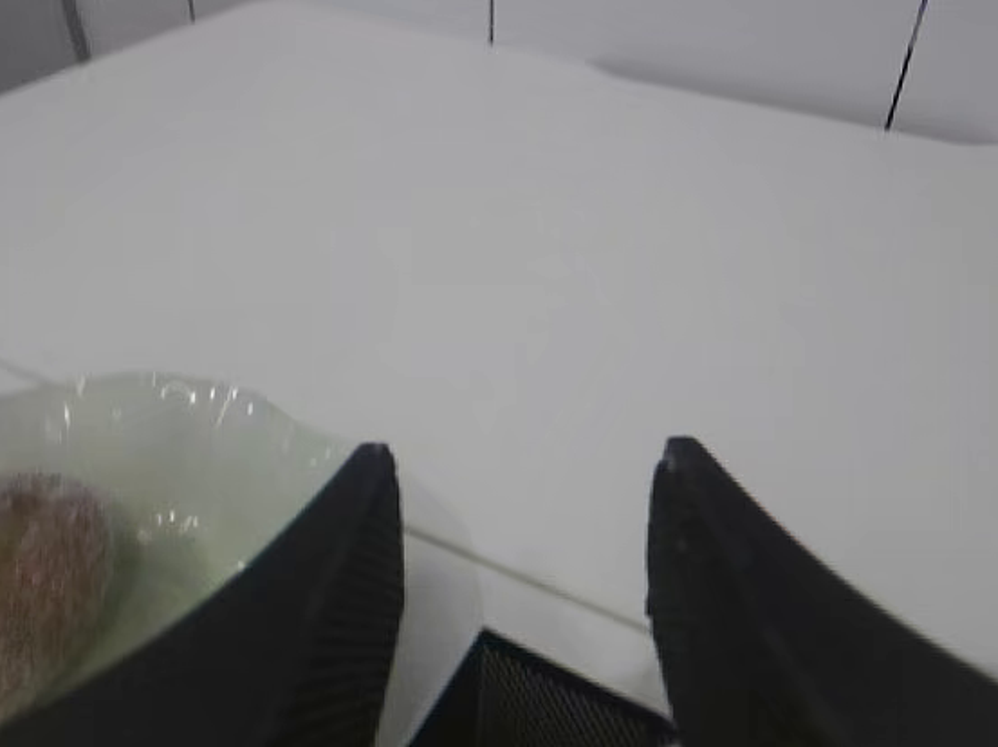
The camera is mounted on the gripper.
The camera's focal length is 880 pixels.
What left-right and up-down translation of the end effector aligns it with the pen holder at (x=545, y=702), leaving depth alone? right 0.7 cm, then down 12.8 cm
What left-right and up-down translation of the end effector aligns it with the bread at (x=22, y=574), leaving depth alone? left 16.6 cm, then down 14.1 cm
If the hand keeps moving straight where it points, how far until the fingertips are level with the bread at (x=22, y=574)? 13.7 cm
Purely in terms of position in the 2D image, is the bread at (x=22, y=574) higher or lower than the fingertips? lower
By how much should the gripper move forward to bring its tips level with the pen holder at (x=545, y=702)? 7.0 cm
